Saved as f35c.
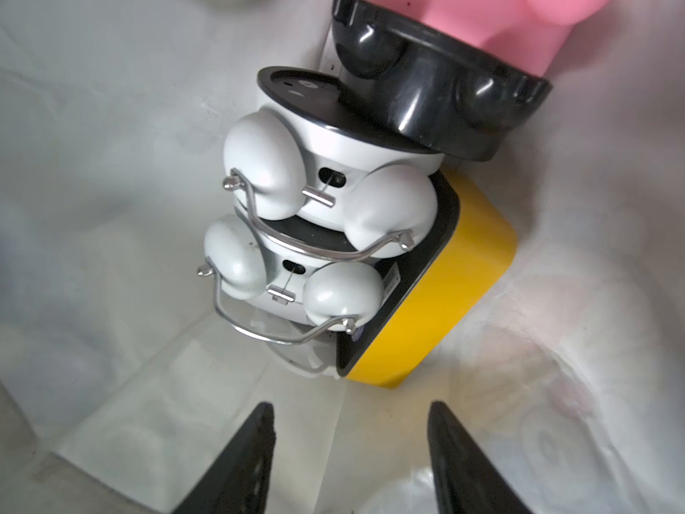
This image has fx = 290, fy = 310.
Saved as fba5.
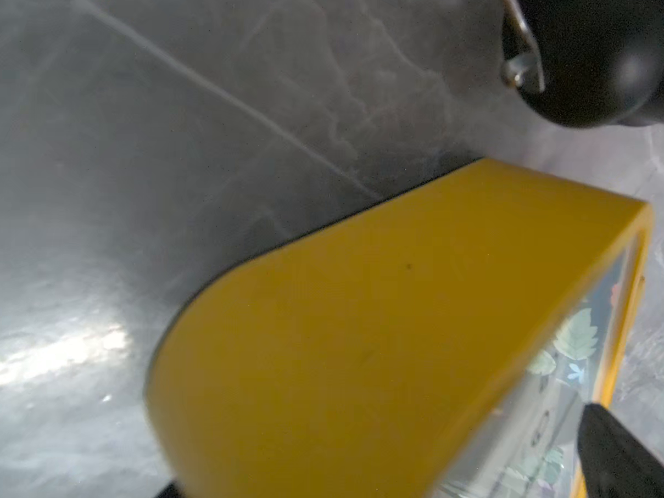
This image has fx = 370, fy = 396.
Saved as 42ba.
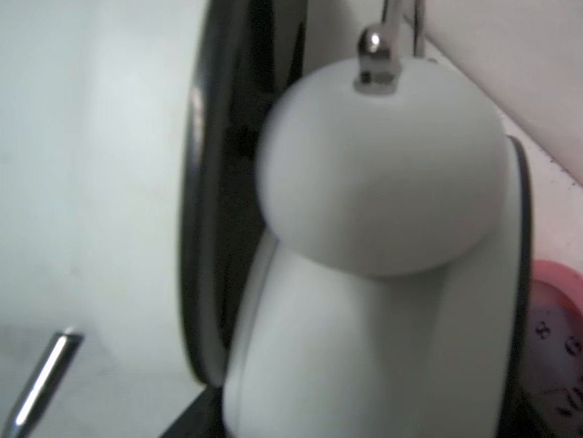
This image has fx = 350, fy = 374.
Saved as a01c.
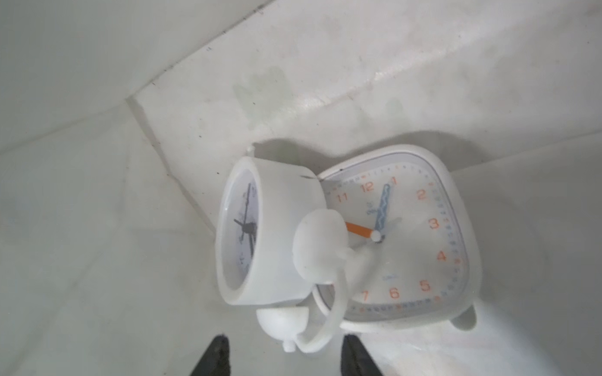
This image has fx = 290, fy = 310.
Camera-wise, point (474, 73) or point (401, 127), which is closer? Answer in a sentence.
Between point (474, 73) and point (401, 127), the one closer to the camera is point (474, 73).
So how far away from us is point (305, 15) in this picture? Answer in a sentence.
Relative to the camera, point (305, 15) sits at a depth of 13.5cm.
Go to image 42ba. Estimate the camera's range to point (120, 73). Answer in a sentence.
Point (120, 73) lies at roughly 5.6cm from the camera.
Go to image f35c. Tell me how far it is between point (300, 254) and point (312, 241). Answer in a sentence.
The real-world distance between point (300, 254) and point (312, 241) is approximately 0.8cm.
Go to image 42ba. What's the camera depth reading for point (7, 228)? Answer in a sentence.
The estimated depth of point (7, 228) from the camera is 6.9cm.
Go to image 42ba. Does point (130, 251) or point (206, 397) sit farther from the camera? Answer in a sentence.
Of point (130, 251) and point (206, 397), the more remote from the camera is point (206, 397).
